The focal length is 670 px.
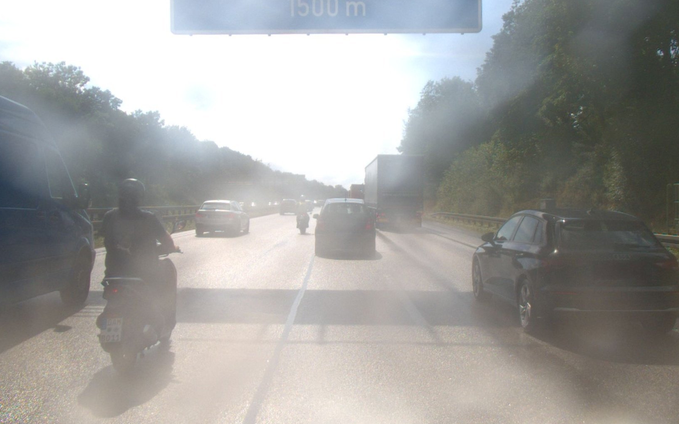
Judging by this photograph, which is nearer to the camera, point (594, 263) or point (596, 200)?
point (594, 263)

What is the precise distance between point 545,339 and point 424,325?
1.58m

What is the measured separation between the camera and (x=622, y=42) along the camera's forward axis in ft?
91.4

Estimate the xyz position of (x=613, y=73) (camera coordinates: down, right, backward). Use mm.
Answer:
(-5181, 10745, -26085)

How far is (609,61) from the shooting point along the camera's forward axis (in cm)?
2588

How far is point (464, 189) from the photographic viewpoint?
5730 centimetres

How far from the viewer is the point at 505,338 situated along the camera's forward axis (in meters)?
7.48

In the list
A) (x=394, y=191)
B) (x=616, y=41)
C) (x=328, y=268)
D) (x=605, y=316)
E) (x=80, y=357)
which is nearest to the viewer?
(x=80, y=357)

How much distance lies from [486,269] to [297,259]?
8121 millimetres

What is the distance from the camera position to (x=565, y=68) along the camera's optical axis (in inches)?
1101

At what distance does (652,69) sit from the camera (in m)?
27.9

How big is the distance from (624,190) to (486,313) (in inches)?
750

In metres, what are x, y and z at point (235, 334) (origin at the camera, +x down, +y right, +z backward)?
(1.34, -1.19, -7.83)

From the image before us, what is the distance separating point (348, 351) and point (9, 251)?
11.2 metres

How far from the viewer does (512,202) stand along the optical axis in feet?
151

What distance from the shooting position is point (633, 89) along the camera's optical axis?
87.4 ft

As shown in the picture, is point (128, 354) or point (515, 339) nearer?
point (128, 354)

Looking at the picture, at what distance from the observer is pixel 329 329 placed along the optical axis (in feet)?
26.9

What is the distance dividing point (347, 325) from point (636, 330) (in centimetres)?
338

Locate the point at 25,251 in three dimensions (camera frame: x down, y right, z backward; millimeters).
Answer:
(436, -3618, -7869)

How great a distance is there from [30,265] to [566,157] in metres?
39.4

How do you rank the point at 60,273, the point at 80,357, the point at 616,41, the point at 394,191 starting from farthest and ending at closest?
the point at 394,191, the point at 616,41, the point at 60,273, the point at 80,357

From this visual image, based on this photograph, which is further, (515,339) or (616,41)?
(616,41)
